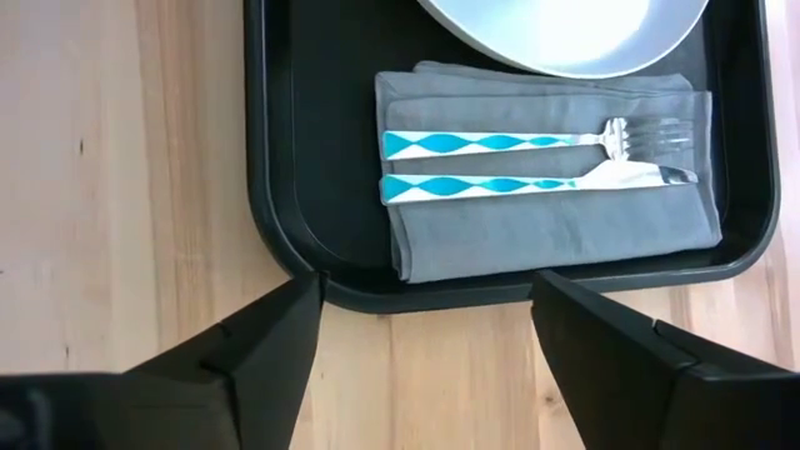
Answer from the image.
You point straight at the fork at pixel [525, 141] after moving 62 mm to the right and 18 mm up.
Straight-line range from the fingertips to the grey napkin at pixel [549, 231]: 145 mm.
Looking down the gripper's axis, the fingertips are behind the fork at pixel [525, 141] by 137 mm.
Laterally, the knife at pixel [525, 185] lies away from the gripper tips by 61 mm to the right.
